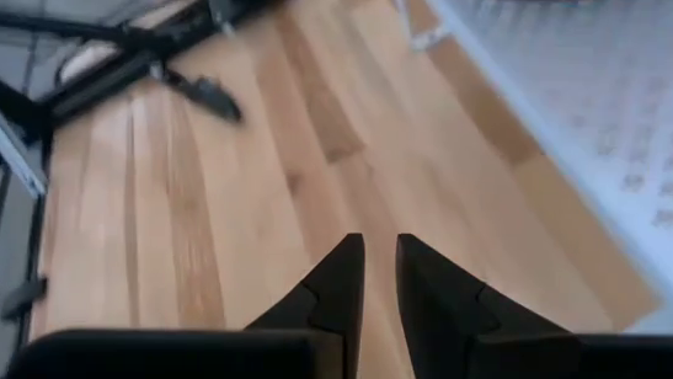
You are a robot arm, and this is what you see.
From the camera's point of view, which is nearer: the spot at [101, 251] or the spot at [501, 165]? Reply in plain English. Of the spot at [101, 251] and the spot at [501, 165], the lower depth value goes to the spot at [501, 165].
Please report the distance between the lens and the spot at [482, 48]. Give it in centimetres. Reply in plain English. The distance from the camera to the spot at [482, 48] comes out to 19.7 centimetres.
Is the spot at [127, 314] more distant from the camera than 20 centimetres? True or false? true
Out of the spot at [543, 287] and the spot at [140, 169], which is closer in? Reply in plain English. Of the spot at [543, 287] and the spot at [140, 169], the camera is closer to the spot at [543, 287].
Where along the depth axis is the spot at [300, 310], counting from the camera in centimetres? Reply in plain English. The spot at [300, 310] is at a depth of 6.5 centimetres.
Not the pixel distance, the real one: how far is the spot at [300, 310] from the spot at [543, 287] in centimetres? Reply in plain English. The real-world distance between the spot at [300, 310] and the spot at [543, 287] is approximately 25.0 centimetres.
